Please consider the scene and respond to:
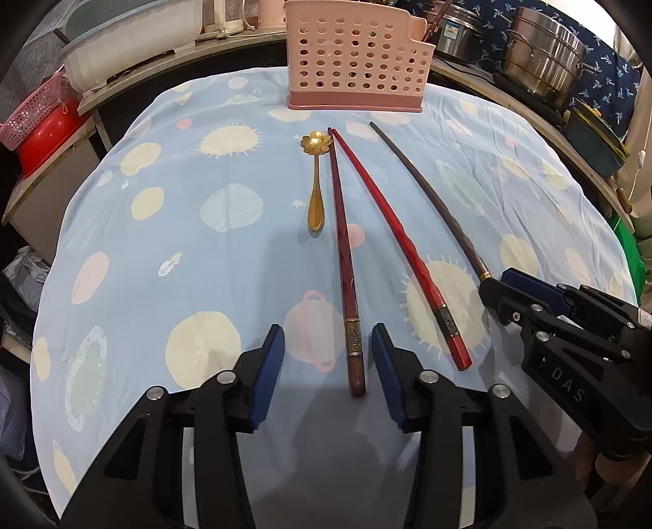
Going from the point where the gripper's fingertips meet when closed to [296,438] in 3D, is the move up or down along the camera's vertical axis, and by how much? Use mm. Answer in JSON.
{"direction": "down", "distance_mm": 48}

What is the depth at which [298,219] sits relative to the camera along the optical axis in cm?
16.9

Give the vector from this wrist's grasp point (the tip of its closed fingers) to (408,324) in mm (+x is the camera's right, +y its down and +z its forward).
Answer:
(46, -1, 2)

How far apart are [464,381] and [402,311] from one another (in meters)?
0.057

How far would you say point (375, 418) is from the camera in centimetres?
10.5

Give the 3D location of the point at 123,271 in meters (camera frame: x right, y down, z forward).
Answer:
(-0.143, 0.005, 0.134)

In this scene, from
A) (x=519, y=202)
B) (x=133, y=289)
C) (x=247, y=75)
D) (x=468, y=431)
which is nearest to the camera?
(x=468, y=431)

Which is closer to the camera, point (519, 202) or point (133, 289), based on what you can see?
point (133, 289)

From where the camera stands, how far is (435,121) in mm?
276

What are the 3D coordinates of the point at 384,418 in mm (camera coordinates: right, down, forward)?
(29, 76, 105)

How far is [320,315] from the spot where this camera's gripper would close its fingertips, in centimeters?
0.8

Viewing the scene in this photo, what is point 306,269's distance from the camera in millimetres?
148

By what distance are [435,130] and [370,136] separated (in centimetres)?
10.0

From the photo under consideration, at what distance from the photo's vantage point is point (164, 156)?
20.3 cm

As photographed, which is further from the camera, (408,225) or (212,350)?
(408,225)

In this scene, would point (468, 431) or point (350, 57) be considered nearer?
point (468, 431)

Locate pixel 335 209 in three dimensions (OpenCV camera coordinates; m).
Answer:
(0.006, -0.038, 0.174)

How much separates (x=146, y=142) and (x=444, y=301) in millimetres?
342

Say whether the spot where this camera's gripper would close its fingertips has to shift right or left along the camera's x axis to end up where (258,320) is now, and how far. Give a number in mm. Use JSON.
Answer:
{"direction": "left", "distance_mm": 36}

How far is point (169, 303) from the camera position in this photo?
12.7 centimetres

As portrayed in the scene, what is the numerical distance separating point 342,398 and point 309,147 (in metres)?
0.198

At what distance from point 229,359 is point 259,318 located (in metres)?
0.028

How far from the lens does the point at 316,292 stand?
14.1 cm

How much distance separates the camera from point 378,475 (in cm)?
8.8

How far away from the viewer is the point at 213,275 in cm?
14.1

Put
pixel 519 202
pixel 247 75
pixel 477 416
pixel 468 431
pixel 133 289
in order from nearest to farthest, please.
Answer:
pixel 477 416 < pixel 468 431 < pixel 133 289 < pixel 519 202 < pixel 247 75

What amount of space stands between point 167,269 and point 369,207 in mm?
147
